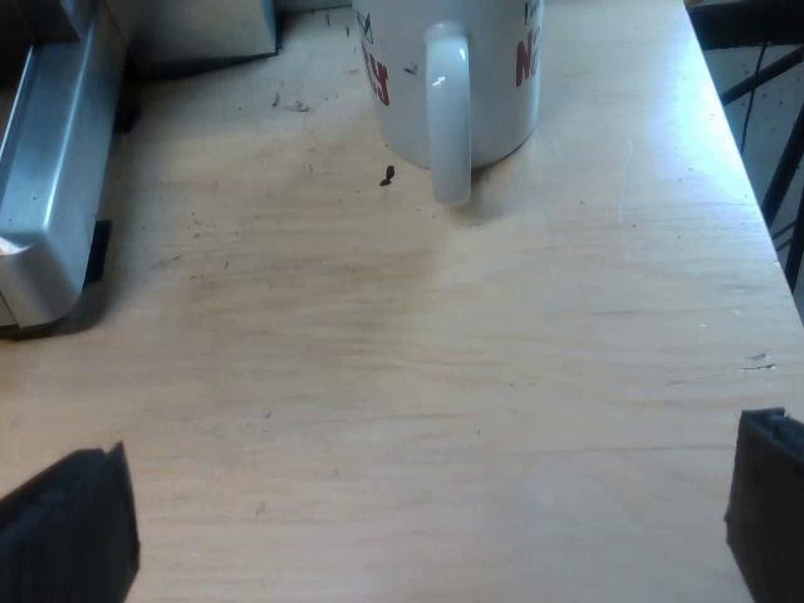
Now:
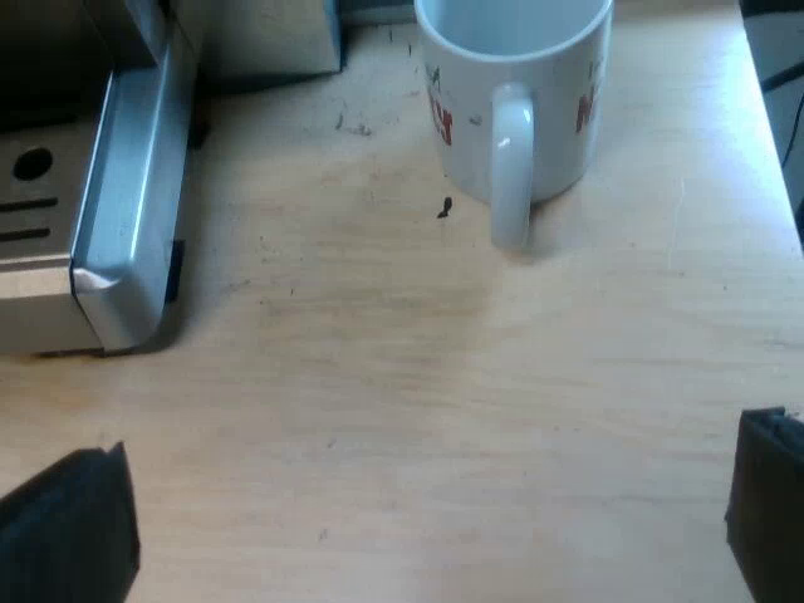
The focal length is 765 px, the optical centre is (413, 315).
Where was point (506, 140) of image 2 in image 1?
[441, 78]
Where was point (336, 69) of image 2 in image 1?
[271, 51]
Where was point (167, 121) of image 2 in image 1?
[91, 95]
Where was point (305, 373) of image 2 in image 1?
[241, 345]
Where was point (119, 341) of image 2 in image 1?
[35, 316]
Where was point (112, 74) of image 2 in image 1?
[32, 48]
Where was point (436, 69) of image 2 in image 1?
[367, 16]
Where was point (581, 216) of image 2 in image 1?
[527, 178]
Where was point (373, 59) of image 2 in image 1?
[311, 42]
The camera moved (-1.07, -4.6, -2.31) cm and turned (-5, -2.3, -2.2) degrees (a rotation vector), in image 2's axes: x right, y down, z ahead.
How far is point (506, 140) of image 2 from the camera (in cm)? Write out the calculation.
Same point in image 1: (441, 78)
Lens distortion: small
With the camera's turn undone = (441, 78) rotated by (5, 2.3, 2.2) degrees = (484, 4)
Parallax in y = 4 - 140 = -136 px
Pixels from centre = 4 - 315 = -311 px
Depth = (focal length · move down - pixels from centre · move ahead) / parallax = (765 · (-4.6) - (-311) · (-2.31)) / (-136) = (-3519 - 718.41) / (-136) = -4237.41 / (-136) = 31.2 cm
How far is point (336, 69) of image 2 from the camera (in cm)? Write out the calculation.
Same point in image 1: (271, 51)
Lens distortion: small
With the camera's turn undone = (271, 51) rotated by (5, 2.3, 2.2) degrees = (310, -29)
Parallax in y = -29 - 69 = -98 px
Pixels from centre = -29 - 315 = -344 px
Depth = (focal length · move down - pixels from centre · move ahead) / parallax = (765 · (-4.6) - (-344) · (-2.31)) / (-98) = (-3519 - 794.64) / (-98) = -4313.64 / (-98) = 44.0 cm
